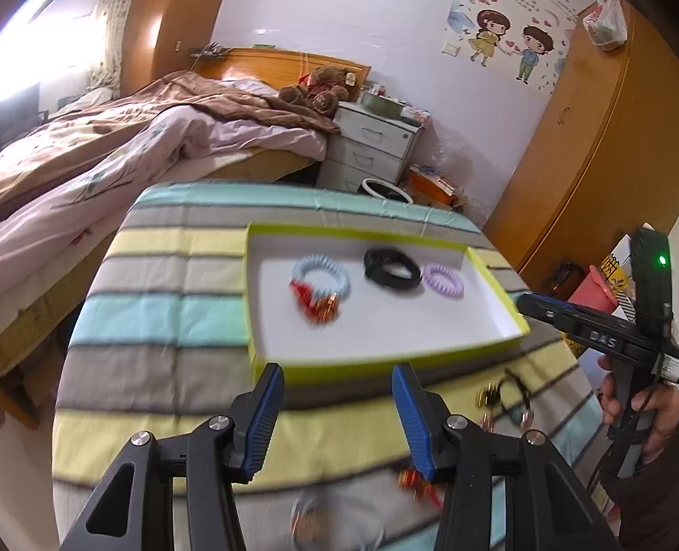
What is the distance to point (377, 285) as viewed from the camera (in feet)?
0.913

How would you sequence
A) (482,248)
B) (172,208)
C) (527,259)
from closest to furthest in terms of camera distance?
(172,208), (482,248), (527,259)

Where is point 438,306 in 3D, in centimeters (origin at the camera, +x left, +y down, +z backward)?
(-10.5, 3.2, -28.1)

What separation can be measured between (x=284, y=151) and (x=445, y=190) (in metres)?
0.914

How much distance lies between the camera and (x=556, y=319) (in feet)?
0.565

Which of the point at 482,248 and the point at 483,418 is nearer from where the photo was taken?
the point at 483,418

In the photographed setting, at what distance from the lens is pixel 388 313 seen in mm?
253

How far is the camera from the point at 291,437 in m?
0.147

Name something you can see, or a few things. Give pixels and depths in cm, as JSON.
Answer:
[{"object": "striped cloth", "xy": [164, 315], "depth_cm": 18.0}, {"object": "loose trinkets", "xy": [501, 399], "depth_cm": 20.9}, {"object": "tray", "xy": [433, 356], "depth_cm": 19.4}]

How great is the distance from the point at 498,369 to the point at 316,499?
0.218 meters

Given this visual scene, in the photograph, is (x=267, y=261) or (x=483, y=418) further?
(x=267, y=261)

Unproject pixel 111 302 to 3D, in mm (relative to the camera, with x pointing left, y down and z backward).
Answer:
(187, 17, -169)

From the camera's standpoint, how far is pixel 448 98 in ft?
4.348

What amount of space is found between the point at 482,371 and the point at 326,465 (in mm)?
176

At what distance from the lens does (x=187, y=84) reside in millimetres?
1306

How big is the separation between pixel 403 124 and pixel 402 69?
1.968 ft

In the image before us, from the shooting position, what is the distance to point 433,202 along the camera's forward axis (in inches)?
58.11

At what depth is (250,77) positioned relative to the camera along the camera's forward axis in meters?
1.557
